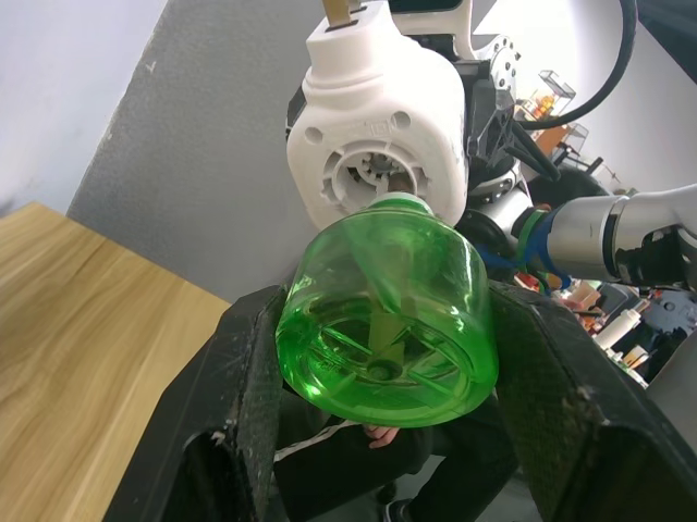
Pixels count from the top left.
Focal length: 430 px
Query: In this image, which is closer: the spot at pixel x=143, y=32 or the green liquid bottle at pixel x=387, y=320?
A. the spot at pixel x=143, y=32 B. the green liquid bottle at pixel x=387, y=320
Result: B. the green liquid bottle at pixel x=387, y=320
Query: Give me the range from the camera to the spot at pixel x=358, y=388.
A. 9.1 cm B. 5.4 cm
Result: A. 9.1 cm
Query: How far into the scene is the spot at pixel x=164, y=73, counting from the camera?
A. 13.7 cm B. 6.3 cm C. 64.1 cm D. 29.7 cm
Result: C. 64.1 cm
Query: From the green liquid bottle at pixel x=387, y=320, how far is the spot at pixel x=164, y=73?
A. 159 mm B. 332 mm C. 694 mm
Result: C. 694 mm
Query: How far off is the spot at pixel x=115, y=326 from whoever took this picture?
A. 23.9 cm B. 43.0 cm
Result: B. 43.0 cm
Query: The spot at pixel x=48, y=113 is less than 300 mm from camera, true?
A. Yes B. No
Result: B. No
